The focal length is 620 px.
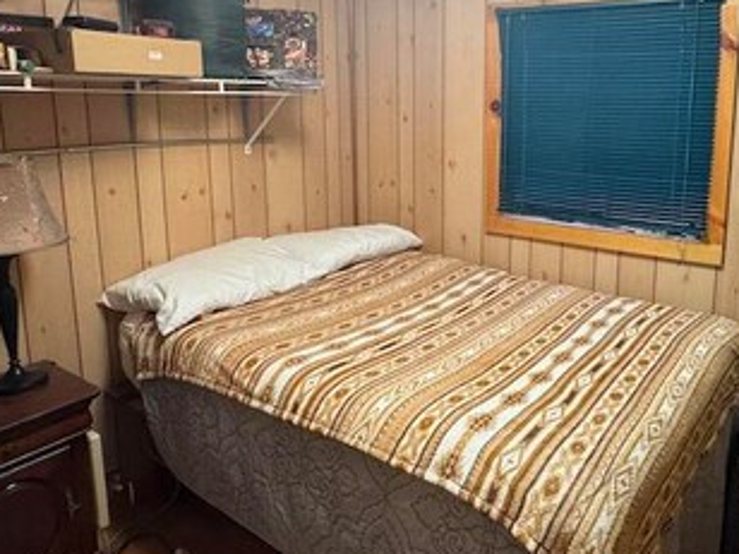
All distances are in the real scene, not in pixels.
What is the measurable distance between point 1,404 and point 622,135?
2224mm

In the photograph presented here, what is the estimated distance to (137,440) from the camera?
258 centimetres

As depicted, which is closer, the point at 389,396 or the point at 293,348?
the point at 389,396

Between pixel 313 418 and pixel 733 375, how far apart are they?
4.07ft

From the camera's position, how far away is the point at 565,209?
8.27 feet

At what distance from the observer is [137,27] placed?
218 cm

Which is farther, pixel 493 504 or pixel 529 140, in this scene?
pixel 529 140

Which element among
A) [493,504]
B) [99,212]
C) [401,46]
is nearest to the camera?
[493,504]

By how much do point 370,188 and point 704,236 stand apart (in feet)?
5.56

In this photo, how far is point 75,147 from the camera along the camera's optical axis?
2.25 meters

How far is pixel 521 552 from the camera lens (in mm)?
1282

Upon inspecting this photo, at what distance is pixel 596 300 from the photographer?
223cm

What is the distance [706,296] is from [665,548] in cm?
115

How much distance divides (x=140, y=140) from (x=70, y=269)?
52 centimetres

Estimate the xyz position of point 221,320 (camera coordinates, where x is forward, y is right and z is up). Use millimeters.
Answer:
(2131, -451, -121)

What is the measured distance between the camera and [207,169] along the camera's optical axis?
2.66m

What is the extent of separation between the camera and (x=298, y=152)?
2.96 metres

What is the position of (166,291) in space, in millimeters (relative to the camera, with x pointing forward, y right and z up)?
(2176, -637, -27)

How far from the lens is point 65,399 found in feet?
6.53

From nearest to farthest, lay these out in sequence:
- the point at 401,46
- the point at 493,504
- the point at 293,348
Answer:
1. the point at 493,504
2. the point at 293,348
3. the point at 401,46

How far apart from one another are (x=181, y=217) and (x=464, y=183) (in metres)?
1.23

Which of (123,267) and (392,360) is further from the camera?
(123,267)

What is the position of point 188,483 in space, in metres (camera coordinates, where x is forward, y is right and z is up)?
(2.21, -0.55, -0.64)
